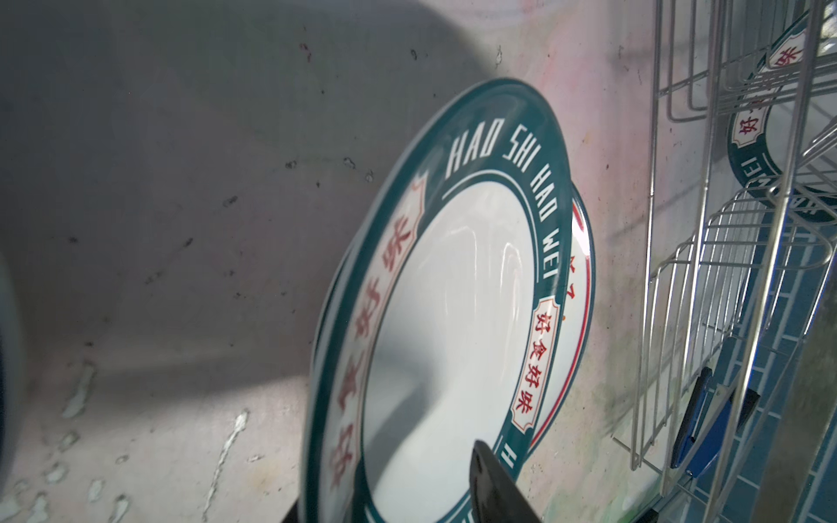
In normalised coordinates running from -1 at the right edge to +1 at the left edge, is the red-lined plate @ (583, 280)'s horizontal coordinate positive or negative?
negative
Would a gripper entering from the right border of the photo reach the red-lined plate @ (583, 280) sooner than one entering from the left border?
yes
